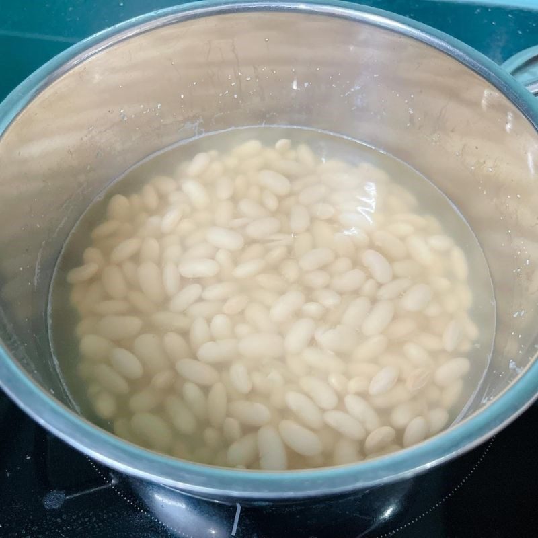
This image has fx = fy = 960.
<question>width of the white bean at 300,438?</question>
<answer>0.9 cm.</answer>
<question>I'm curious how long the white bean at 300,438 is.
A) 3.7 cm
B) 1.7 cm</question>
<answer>B)</answer>
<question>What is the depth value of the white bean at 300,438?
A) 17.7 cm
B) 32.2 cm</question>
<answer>B)</answer>
